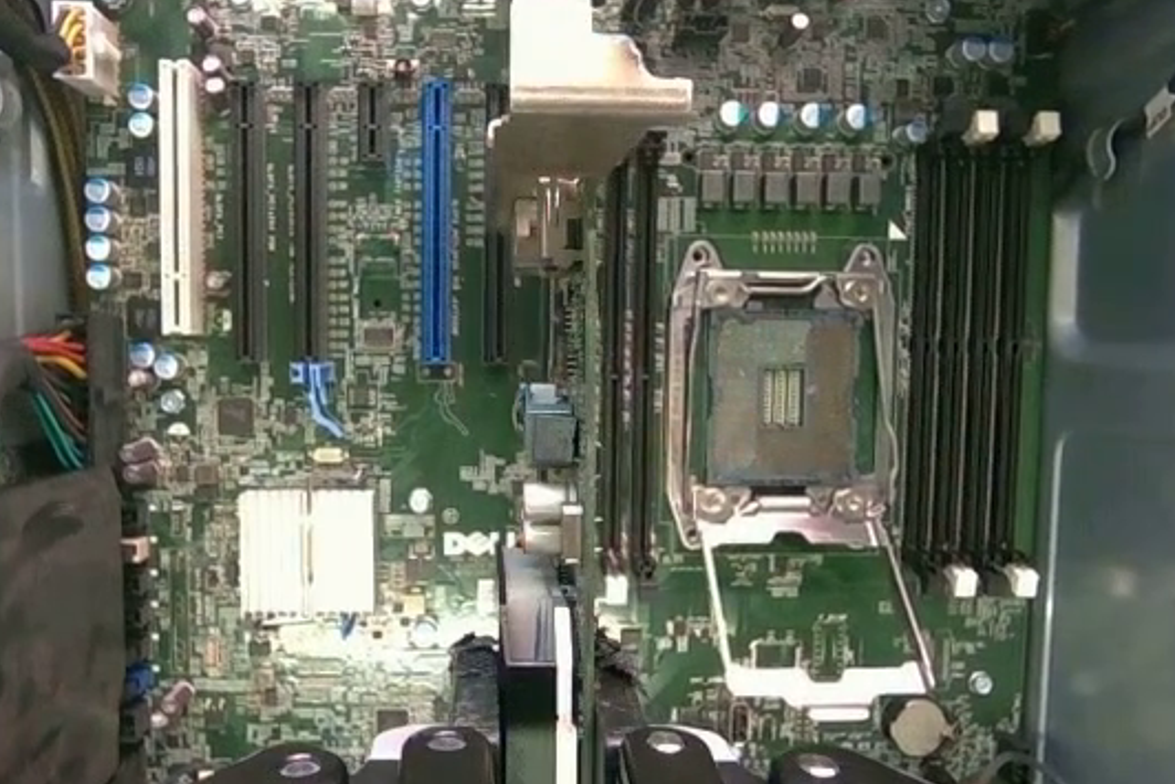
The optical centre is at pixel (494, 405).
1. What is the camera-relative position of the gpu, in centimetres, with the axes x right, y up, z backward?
(0.7, -3.7, -13.7)
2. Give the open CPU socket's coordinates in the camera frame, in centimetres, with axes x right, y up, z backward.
(9.7, 0.2, -29.1)
